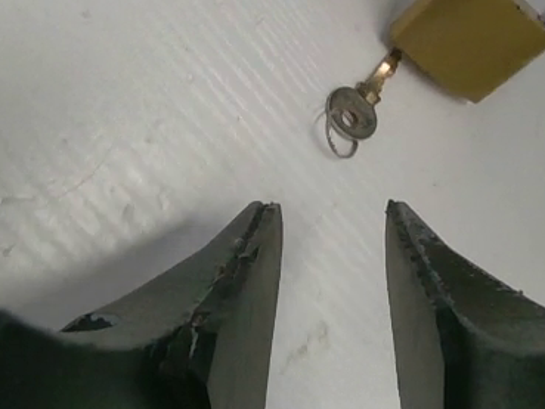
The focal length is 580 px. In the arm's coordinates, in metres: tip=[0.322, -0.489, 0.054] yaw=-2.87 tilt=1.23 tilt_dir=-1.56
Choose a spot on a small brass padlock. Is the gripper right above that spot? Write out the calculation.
Small brass padlock: at (470, 31)
Where the gripper would land: (273, 226)
Offset right in the image ≈ 0.056 m
Offset up in the image ≈ 0.068 m
Image right, in the arm's axes = (cos(yaw), sin(yaw)) = (cos(-2.87), sin(-2.87)) = (-0.963, -0.268)
Image up, in the arm's axes = (-sin(yaw), cos(yaw)) = (0.268, -0.963)
Move = offset right × image right + offset up × image up = 0.056 × (-0.963, -0.268) + 0.068 × (0.268, -0.963) = (-0.036, -0.080) m
New position = tip + move = (0.322, -0.489) + (-0.036, -0.080) = (0.286, -0.569) m
Distance to move = √((-0.036)² + (-0.080)²) = 0.088 m
Lined up (within 0.02 m)? 0.088 ≥ 0.02, so no
